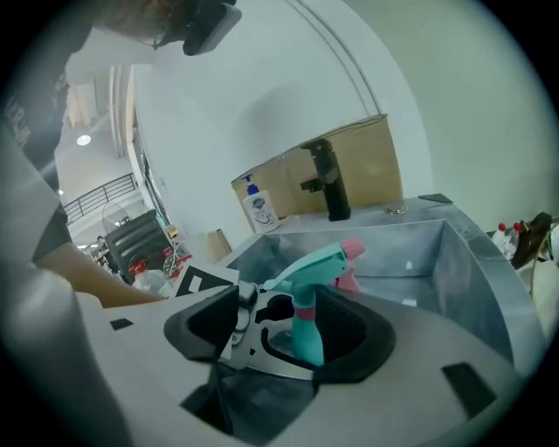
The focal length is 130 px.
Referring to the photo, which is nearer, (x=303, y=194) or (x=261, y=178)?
(x=303, y=194)

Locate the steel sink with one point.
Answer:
(477, 262)

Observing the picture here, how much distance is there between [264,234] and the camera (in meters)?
0.385

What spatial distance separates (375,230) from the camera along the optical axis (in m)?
0.214

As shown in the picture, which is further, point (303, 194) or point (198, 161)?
point (198, 161)

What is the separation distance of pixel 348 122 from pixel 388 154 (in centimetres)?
12.8

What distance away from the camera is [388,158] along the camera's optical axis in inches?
9.40

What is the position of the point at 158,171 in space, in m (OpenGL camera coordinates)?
(-1.461, 0.613, -1.238)

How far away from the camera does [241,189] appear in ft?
1.881

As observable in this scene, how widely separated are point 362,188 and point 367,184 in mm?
15

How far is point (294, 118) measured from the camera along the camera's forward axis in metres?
0.331

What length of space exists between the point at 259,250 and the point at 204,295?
0.305m

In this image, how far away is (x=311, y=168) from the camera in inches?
14.28

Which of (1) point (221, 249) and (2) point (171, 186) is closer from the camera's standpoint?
(1) point (221, 249)

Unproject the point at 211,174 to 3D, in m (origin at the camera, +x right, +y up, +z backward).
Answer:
(-0.360, 0.259, -0.659)

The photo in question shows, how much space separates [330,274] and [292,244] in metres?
0.240

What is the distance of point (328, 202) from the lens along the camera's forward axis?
0.951 ft

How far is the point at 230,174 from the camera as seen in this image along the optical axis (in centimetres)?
58.1
